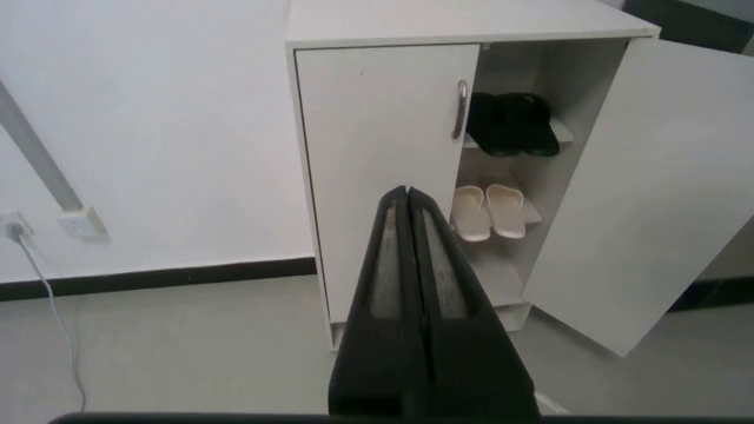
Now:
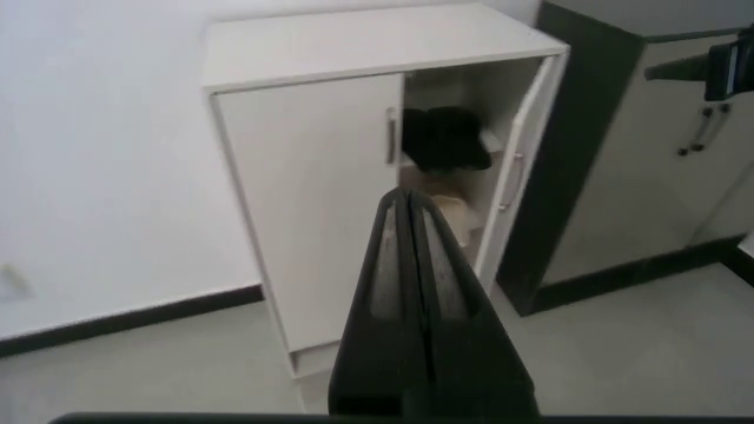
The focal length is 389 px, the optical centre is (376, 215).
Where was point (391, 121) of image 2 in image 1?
[462, 96]
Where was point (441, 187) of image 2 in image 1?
[500, 176]
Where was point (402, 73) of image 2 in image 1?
[479, 45]
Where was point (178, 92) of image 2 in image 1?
[257, 59]
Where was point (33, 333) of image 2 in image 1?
[107, 277]
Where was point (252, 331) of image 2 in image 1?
[298, 301]
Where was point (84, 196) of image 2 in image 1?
[163, 152]
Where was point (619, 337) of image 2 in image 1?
[679, 359]
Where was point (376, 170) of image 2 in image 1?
[440, 146]
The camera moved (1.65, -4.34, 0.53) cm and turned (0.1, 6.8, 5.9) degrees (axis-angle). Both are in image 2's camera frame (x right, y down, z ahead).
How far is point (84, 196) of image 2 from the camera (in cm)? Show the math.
Match in image 1: (163, 152)
Lens distortion: small
Corrected for the turn = (163, 152) rotated by (-0.1, -6.8, -5.9) degrees = (93, 174)
Disparity in y = 174 - 196 = -22 px
Pixels from centre = 174 - 215 = -41 px
Depth = (focal length · move down - pixels from centre · move ahead) / disparity = (389 · (-4.34) - (-41) · 0.53) / (-22) = (-1688.26 - (-21.73)) / (-22) = -1666.53 / (-22) = 75.8 cm
